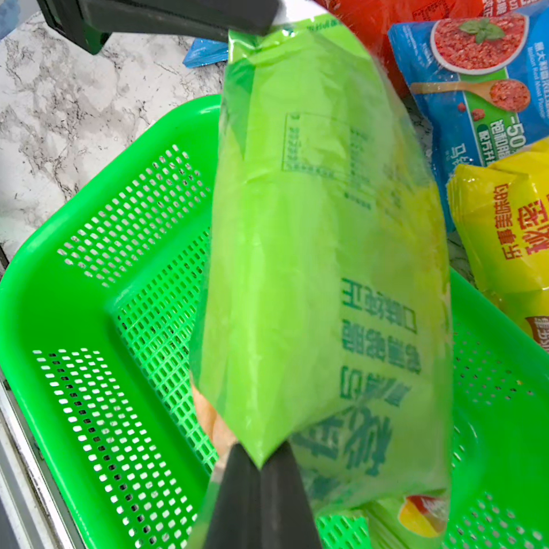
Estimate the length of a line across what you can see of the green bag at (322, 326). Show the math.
Real span: about 14.6 cm
Edge pixels: (318, 517), (331, 15)
Apparent span = sqrt((331 - 318)^2 + (517 - 15)^2) = 502 px
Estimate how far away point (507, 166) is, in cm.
25.2
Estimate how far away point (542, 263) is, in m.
0.25
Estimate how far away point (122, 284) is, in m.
0.37
